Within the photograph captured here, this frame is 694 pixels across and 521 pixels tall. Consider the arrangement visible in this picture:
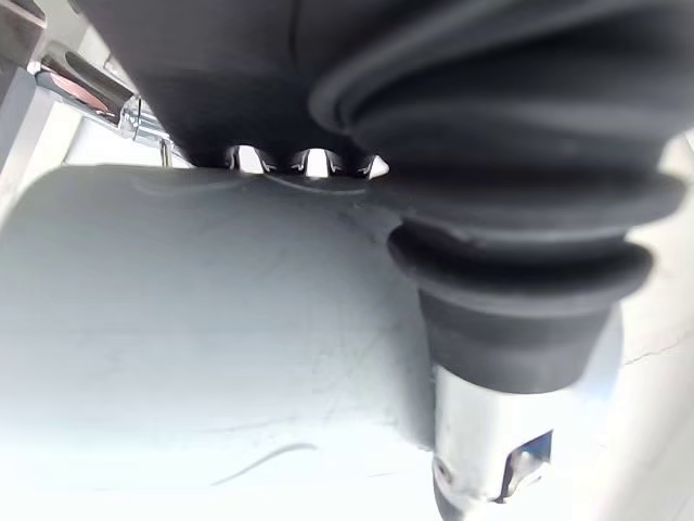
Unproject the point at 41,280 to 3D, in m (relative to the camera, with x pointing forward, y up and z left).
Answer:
(0.074, -0.002, 0.072)

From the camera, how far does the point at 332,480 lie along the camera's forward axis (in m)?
0.08

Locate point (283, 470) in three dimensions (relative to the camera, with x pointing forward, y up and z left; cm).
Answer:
(7.6, -4.7, 1.7)

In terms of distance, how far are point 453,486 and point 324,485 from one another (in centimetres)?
3.1

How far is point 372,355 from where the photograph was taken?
0.260 feet

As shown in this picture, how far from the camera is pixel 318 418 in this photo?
7.7 centimetres

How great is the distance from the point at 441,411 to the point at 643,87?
0.07m

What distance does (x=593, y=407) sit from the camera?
81 mm

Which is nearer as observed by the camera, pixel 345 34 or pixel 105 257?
pixel 345 34

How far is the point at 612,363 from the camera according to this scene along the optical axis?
8.2cm

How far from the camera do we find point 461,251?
6.1cm

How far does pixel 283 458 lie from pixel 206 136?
81 millimetres

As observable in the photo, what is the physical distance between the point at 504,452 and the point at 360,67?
84mm

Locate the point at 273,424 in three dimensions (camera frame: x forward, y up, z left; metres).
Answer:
(0.075, -0.036, 0.019)

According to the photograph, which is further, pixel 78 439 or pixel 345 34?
pixel 78 439

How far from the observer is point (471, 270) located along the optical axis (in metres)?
0.06

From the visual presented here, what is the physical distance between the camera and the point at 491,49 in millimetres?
48

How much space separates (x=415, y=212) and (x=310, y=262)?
3.1cm

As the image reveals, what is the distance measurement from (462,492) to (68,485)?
0.310ft

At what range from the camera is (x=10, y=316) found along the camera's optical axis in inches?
2.84

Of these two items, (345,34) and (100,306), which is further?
(100,306)
